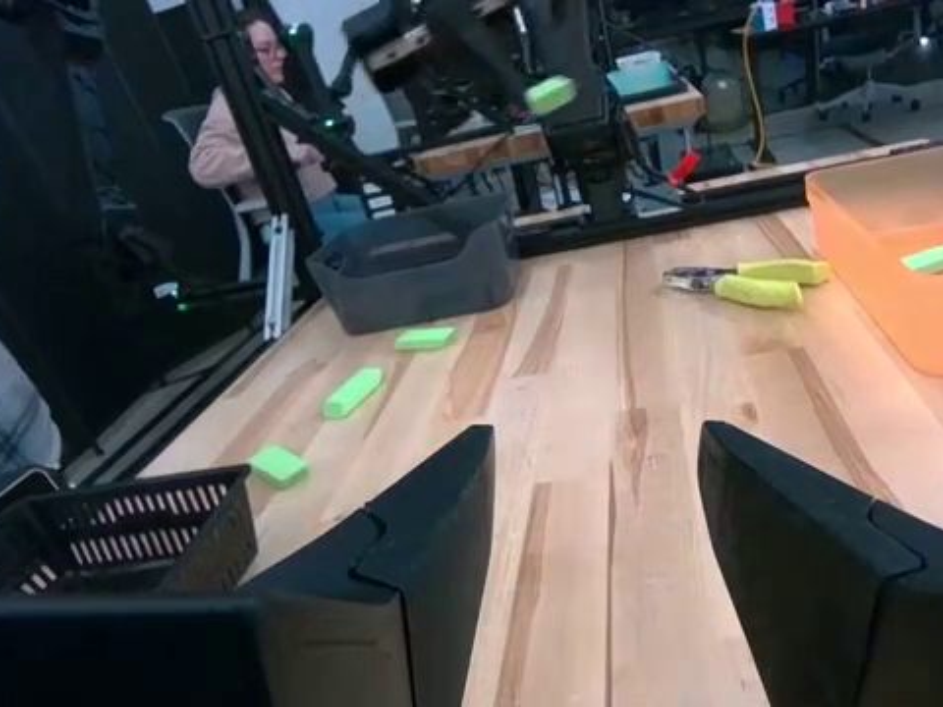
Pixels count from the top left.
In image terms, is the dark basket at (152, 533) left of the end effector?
yes
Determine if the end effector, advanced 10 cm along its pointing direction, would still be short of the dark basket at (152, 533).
yes
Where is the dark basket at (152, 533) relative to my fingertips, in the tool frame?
24.1 cm to the left / 16.9 cm down / 21.1 cm forward
